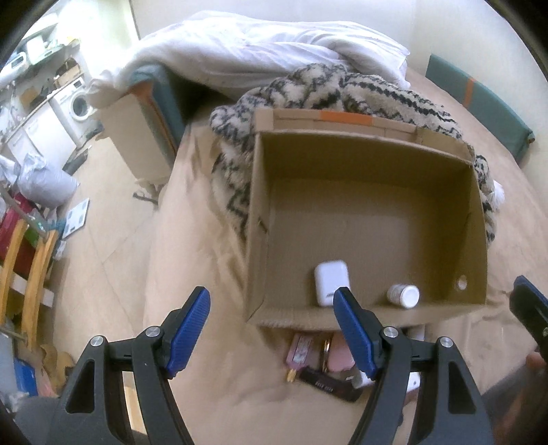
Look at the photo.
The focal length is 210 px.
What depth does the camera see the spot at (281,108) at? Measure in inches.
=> I'd estimate 13.5 inches.
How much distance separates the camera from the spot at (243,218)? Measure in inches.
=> The depth is 11.3 inches.
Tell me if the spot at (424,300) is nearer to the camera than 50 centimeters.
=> Yes
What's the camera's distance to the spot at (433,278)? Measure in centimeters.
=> I'd estimate 24.2 centimeters.
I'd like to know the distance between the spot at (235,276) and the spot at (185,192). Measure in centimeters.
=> It's about 19.0 centimeters.
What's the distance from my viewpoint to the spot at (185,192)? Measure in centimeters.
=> Looks like 35.8 centimeters.
